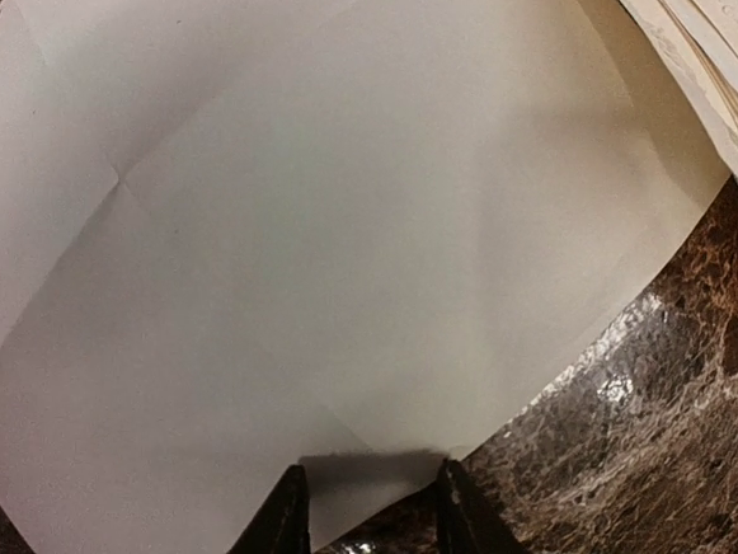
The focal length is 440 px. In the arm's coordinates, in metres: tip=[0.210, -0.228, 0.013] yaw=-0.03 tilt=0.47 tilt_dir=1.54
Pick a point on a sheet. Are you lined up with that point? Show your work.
Sheet: at (311, 203)
Going straight down, the gripper lands at: (374, 477)
Gap right in the picture ≈ -0.013 m
Gap up in the picture ≈ 0.066 m
Picture right, in the arm's axes = (cos(yaw), sin(yaw)) = (cos(-0.03), sin(-0.03)) = (1.000, -0.030)
Picture up, in the arm's axes = (-sin(yaw), cos(yaw)) = (0.030, 1.000)
Move = gap right * picture right + gap up * picture up = -0.013 * (1.000, -0.030) + 0.066 * (0.030, 1.000) = (-0.011, 0.066) m
Target = tip + move = (0.210, -0.228) + (-0.011, 0.066) = (0.199, -0.162) m
Length of the move = sqrt((-0.011)^2 + 0.066^2) = 0.067 m
Lined up (within 0.02 m)? 0.067 >= 0.02, so no
